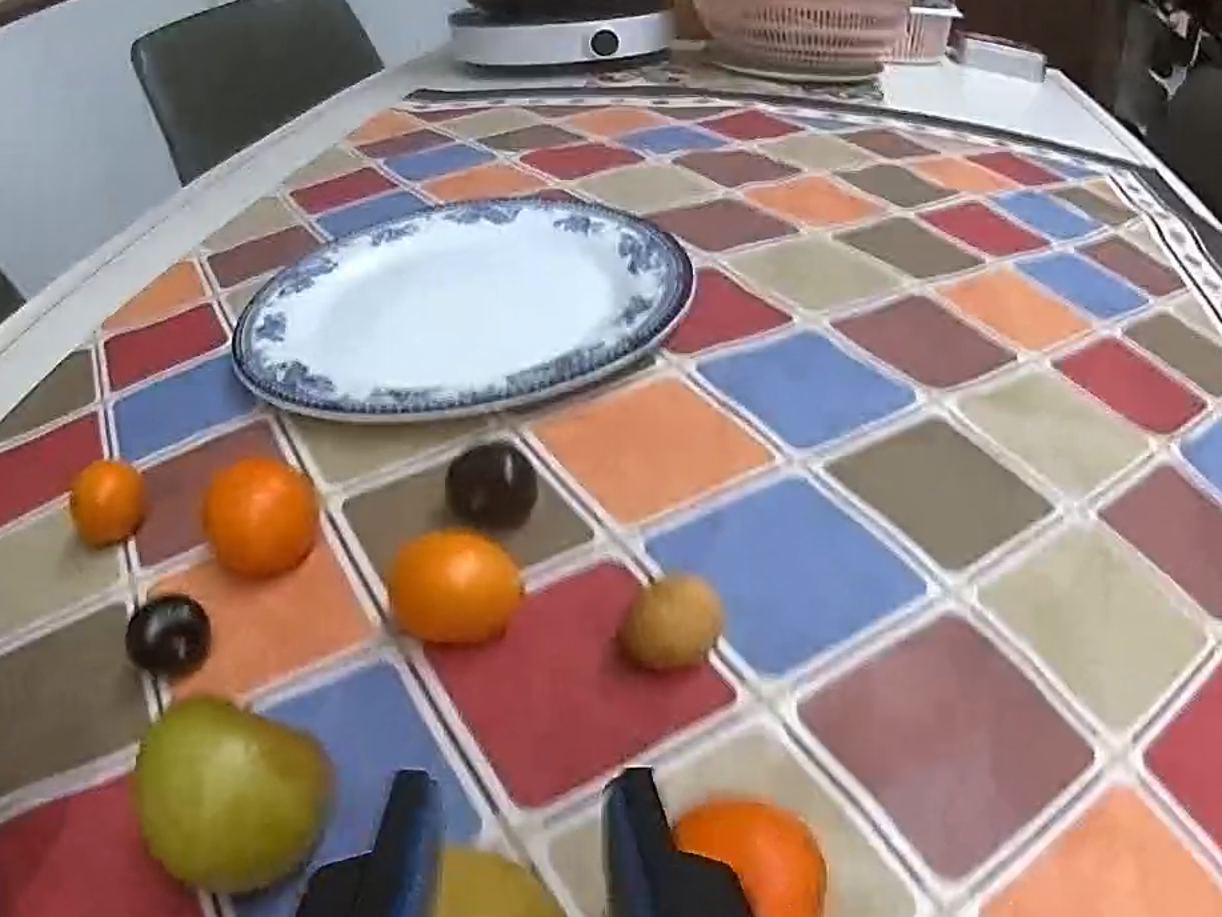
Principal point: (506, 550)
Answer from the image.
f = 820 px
### Assuming the axes x right, y down, z forward, what is the location of the green apple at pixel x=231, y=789 in inches relative to the camera?
(-2.5, 1.8, 6.5)

